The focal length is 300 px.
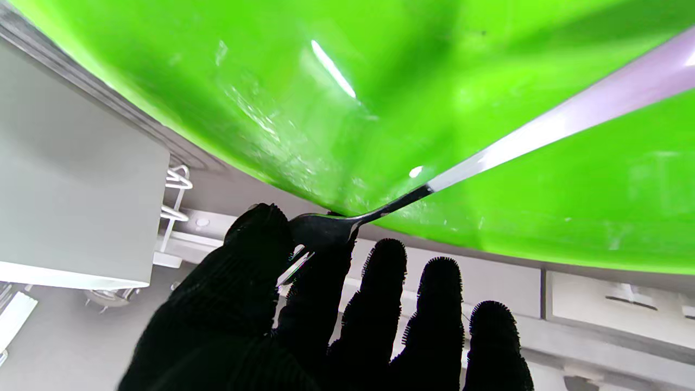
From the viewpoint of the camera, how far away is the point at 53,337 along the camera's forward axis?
49.2 centimetres

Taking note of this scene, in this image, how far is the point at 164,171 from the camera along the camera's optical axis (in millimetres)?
194

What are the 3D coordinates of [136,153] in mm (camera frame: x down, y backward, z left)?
(-32, -177, 122)

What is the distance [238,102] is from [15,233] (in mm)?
117

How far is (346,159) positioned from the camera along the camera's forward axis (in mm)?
102

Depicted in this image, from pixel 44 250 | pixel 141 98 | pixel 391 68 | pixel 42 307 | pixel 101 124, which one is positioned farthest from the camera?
pixel 42 307

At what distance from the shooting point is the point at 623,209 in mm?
88

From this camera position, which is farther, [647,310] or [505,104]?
[647,310]

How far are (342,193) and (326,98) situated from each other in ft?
0.111

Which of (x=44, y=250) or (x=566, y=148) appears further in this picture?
(x=44, y=250)

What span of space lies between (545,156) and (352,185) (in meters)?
0.062

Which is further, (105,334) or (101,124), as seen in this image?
(105,334)

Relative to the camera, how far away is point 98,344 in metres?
0.455

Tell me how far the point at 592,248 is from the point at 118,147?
8.77 inches

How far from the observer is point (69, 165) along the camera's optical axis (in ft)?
0.461

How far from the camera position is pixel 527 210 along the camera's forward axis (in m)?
0.100

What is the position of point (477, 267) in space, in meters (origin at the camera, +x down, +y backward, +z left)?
(0.072, -0.354, -0.165)

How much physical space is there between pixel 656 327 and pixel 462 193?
34.5 centimetres

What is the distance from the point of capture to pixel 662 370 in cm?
26.7

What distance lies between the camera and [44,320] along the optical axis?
1.711ft

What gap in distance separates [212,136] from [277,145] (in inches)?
0.75

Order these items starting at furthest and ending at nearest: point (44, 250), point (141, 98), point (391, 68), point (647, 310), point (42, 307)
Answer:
point (42, 307)
point (647, 310)
point (44, 250)
point (391, 68)
point (141, 98)

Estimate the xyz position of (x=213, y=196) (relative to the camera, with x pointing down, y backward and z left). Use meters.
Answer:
(-0.014, -0.404, 0.172)
